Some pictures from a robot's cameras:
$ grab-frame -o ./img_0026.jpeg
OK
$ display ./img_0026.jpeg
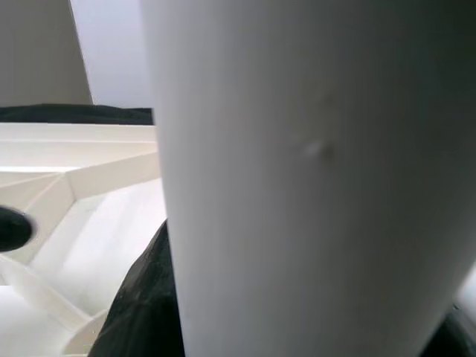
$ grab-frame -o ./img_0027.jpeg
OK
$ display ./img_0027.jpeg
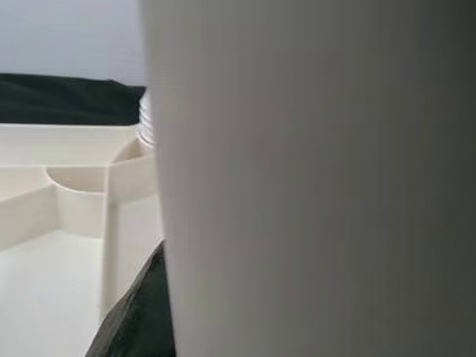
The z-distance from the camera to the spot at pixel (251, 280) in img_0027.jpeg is 6.0 cm.
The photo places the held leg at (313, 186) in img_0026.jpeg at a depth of 5.0 cm.
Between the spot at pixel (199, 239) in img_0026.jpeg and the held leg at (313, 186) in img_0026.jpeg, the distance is 2.6 cm.
